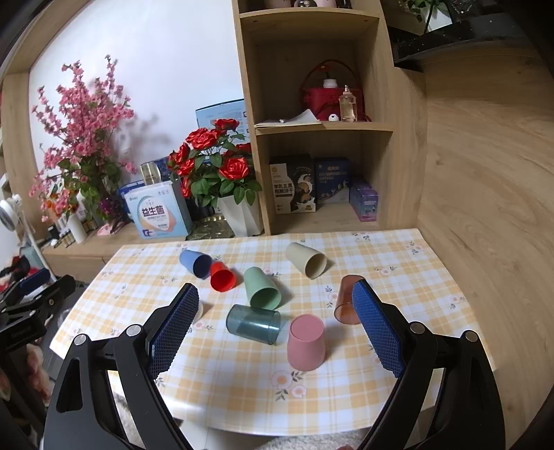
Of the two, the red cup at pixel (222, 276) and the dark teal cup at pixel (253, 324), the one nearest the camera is the dark teal cup.
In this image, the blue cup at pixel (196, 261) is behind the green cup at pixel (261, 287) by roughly 13.7 cm.
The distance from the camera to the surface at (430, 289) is 41.9 cm.
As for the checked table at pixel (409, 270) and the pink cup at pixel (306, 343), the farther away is the checked table.
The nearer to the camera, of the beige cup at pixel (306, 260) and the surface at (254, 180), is the beige cup at pixel (306, 260).
